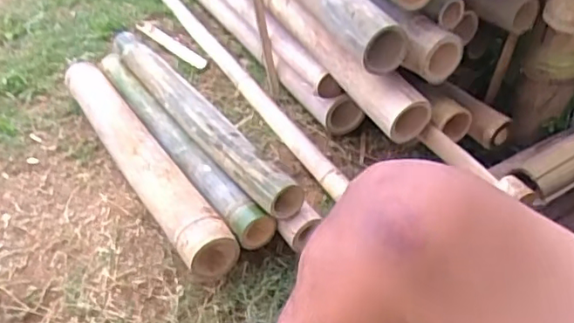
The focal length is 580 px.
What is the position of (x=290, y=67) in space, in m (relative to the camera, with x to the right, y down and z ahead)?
(0.007, -0.178, 1.104)

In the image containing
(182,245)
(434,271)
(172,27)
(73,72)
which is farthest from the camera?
(172,27)

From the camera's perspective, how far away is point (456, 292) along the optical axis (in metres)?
0.372

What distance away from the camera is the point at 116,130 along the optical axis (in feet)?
3.373

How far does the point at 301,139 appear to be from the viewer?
103.9 cm

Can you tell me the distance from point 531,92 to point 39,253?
0.833 metres

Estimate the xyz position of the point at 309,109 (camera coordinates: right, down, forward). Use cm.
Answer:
(4.2, -9.9, 110.8)

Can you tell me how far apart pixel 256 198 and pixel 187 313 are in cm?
18.9

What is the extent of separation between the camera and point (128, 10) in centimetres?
165.0

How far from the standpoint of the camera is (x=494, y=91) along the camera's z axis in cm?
100.7

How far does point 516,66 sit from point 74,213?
76.5 cm

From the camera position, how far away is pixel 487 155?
955mm

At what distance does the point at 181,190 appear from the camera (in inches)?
34.05

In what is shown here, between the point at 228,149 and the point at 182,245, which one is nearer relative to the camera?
the point at 182,245

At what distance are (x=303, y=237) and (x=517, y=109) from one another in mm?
463

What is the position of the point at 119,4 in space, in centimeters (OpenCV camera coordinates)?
(-48.9, -45.6, 169.6)

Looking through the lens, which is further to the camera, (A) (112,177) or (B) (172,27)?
(B) (172,27)

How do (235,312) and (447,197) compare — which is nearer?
(447,197)

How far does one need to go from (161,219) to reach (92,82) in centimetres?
46.5

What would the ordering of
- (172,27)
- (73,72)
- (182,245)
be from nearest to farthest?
(182,245), (73,72), (172,27)

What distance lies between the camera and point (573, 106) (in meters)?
0.975

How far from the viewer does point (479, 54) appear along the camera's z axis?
1.054 metres

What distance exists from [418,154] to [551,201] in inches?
10.12
